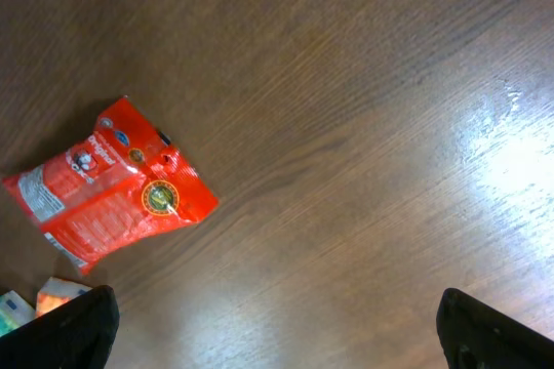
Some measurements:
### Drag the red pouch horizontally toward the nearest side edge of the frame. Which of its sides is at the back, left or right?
right

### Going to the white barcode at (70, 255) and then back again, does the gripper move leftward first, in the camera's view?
yes

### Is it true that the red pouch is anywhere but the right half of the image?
yes

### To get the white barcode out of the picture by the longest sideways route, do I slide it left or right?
right

